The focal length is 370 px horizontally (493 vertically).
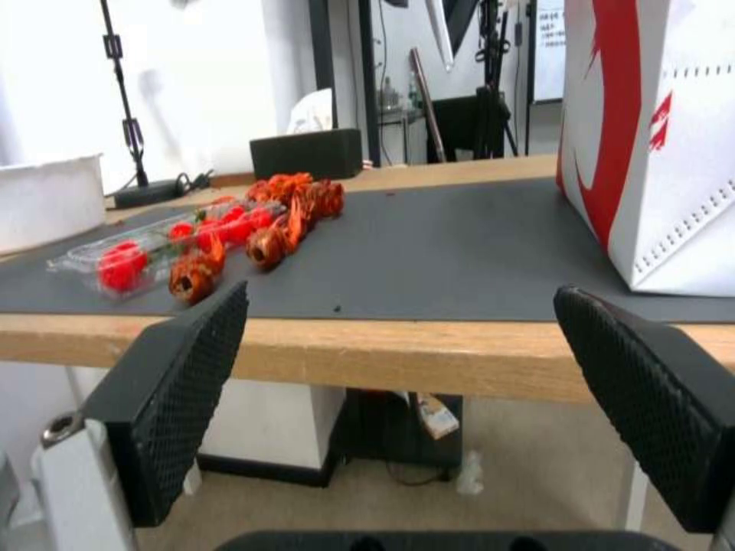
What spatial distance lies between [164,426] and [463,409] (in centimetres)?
145.2

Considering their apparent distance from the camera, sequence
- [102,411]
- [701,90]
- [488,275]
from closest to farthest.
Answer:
[102,411], [701,90], [488,275]

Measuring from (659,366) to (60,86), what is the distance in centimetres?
144.4

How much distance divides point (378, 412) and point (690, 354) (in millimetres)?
1363

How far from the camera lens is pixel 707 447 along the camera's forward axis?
66 mm

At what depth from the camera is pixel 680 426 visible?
0.071 m

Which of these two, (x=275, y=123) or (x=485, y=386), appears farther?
(x=275, y=123)

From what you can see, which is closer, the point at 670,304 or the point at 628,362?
the point at 628,362

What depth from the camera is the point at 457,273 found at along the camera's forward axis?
307mm

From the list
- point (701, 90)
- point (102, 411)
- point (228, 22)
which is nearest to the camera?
point (102, 411)

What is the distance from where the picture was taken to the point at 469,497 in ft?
3.658

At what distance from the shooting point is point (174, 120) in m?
1.011

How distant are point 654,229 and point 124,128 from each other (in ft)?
3.318

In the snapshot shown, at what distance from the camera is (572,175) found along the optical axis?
37.9 cm

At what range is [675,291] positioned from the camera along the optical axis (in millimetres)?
235

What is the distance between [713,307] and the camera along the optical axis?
222mm

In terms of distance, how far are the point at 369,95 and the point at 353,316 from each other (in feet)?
4.228

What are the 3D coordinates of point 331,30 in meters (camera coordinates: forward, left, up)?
(1.122, 0.119, 0.557)

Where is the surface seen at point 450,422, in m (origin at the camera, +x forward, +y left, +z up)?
(1.282, -0.277, -0.387)

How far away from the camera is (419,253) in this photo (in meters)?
0.352

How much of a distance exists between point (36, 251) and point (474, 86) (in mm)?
2637

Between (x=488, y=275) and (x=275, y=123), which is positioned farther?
(x=275, y=123)

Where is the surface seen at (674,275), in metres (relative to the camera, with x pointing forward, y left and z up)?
(0.232, -0.191, 0.000)
